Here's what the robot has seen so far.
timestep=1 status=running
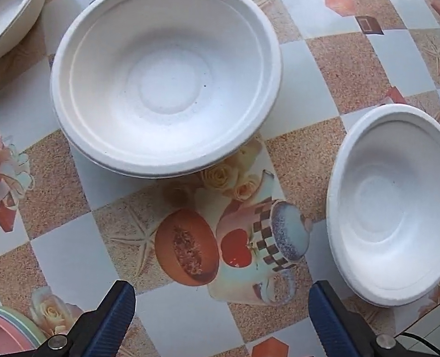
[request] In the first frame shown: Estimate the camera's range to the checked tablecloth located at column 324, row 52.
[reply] 189 mm
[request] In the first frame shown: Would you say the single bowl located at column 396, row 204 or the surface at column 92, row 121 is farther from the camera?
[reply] the single bowl located at column 396, row 204
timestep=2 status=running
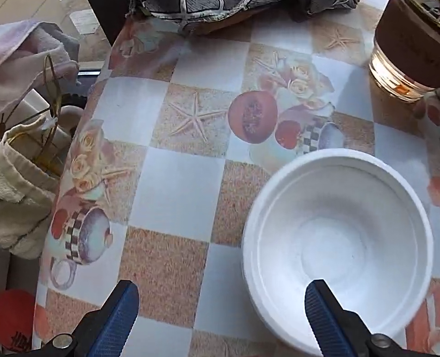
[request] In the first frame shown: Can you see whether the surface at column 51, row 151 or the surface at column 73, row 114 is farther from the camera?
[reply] the surface at column 51, row 151
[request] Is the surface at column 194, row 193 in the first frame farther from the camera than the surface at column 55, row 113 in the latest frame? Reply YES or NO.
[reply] NO
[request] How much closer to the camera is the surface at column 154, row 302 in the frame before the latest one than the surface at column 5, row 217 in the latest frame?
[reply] 103 mm
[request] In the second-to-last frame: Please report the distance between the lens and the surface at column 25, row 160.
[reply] 172 mm
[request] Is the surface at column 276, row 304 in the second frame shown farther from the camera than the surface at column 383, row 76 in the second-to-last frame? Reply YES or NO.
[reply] NO
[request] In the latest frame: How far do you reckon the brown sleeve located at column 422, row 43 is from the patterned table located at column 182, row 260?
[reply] 248 mm
